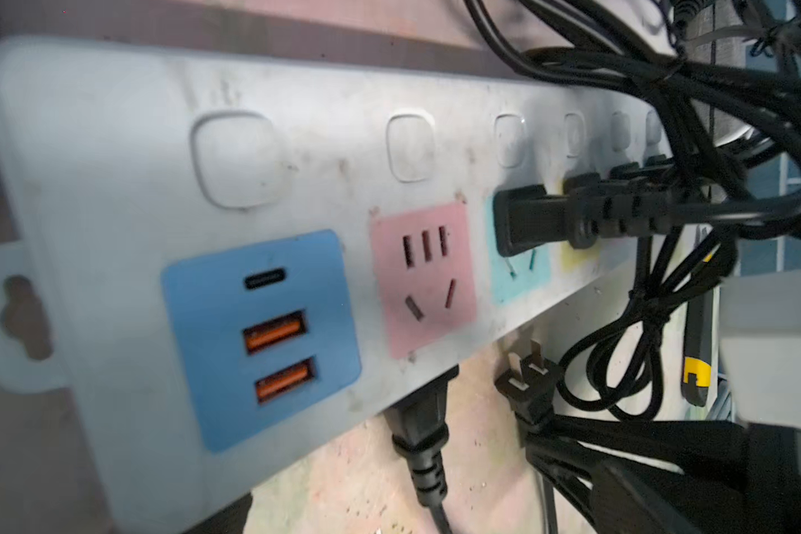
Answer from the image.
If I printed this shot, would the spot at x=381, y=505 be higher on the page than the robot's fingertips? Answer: no
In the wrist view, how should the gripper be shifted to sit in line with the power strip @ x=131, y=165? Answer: 48 millimetres to the left, then 72 millimetres up
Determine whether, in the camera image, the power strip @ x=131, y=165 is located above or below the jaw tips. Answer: above
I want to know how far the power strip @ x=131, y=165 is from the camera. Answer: roughly 62 millimetres
